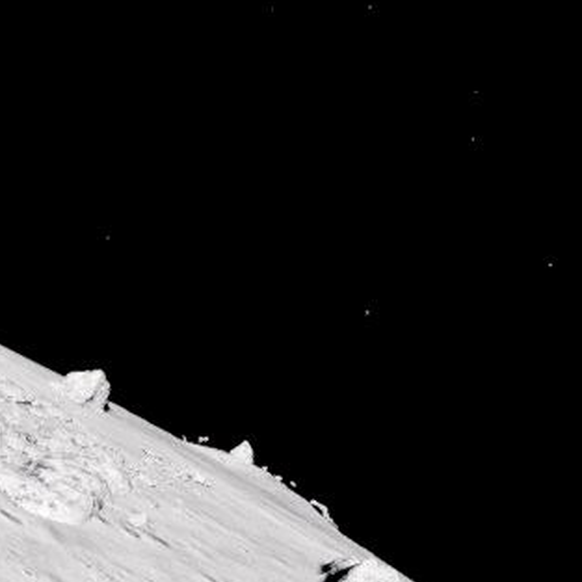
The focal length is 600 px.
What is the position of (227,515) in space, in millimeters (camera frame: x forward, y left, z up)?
(27140, 3092, -10959)

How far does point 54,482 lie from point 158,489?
781 cm

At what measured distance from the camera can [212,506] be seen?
27.4 m

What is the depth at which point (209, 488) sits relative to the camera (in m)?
31.1

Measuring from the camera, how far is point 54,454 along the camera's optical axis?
842 inches

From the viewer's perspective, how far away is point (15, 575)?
1265 centimetres

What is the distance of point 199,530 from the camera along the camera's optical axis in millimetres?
22652

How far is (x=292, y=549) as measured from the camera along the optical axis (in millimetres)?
27486

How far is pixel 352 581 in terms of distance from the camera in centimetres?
2168

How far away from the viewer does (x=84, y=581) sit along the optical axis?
14077 millimetres

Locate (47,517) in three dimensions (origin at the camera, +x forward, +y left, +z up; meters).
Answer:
(16.34, 7.31, -6.84)

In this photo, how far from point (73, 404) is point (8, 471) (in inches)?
670

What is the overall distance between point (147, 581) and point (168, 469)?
1355 centimetres

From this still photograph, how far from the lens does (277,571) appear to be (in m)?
22.8

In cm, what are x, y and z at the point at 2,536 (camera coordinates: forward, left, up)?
(1397, 748, -640)
